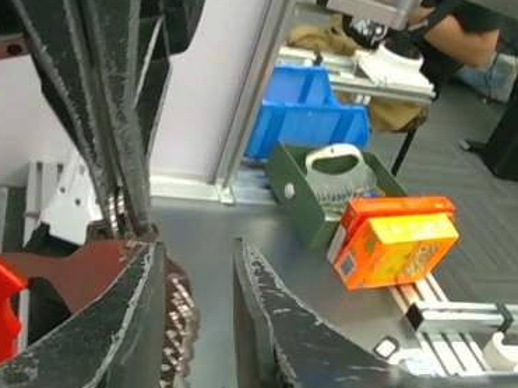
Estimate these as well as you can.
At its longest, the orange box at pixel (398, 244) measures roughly 6.1 inches.
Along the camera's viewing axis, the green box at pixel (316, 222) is 33.7 inches out.
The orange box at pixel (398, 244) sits 30.7 inches from the camera.
